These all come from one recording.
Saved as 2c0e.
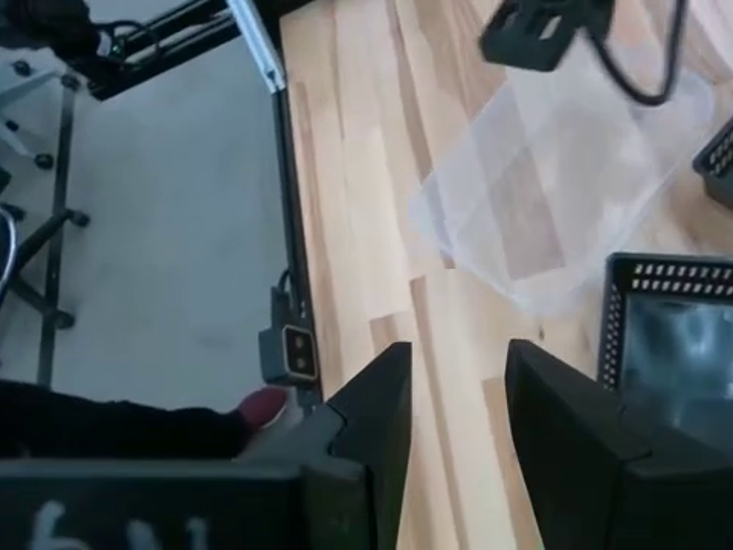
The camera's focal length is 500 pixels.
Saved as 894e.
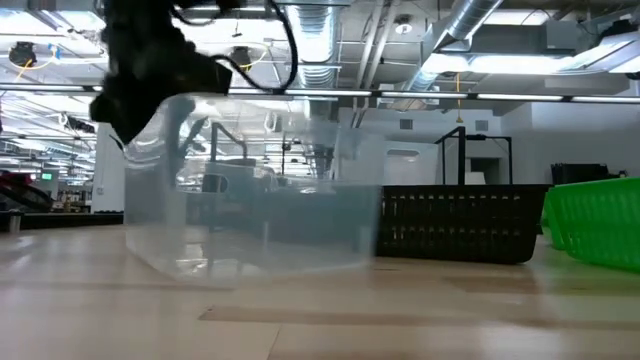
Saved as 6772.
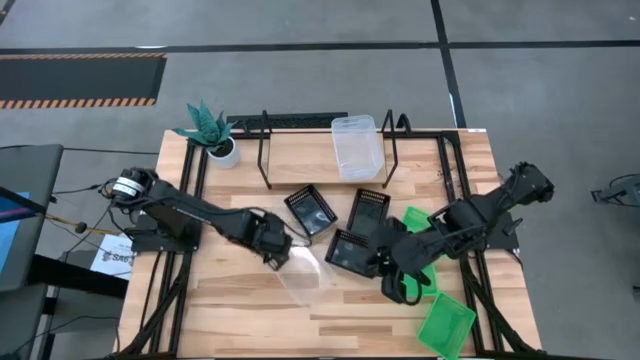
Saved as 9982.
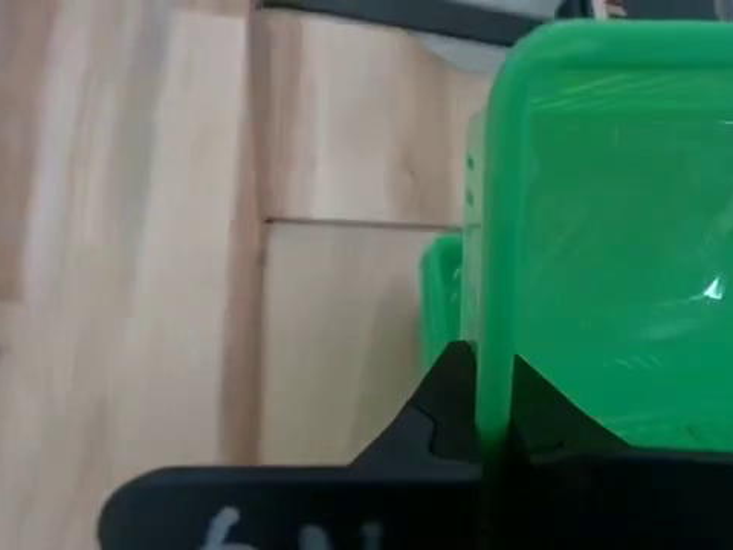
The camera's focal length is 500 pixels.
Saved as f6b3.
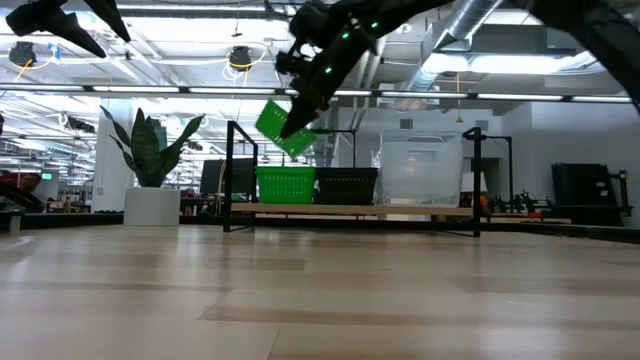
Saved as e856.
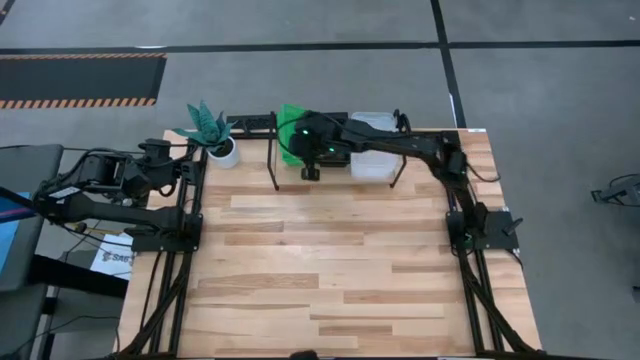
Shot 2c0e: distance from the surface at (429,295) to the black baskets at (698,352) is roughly eight inches
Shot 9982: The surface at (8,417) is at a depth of nine inches.
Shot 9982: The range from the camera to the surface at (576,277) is six inches.
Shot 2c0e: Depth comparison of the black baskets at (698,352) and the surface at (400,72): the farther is the surface at (400,72).
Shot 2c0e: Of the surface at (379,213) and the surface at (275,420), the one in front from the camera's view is the surface at (379,213).
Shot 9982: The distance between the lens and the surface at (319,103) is twelve inches.
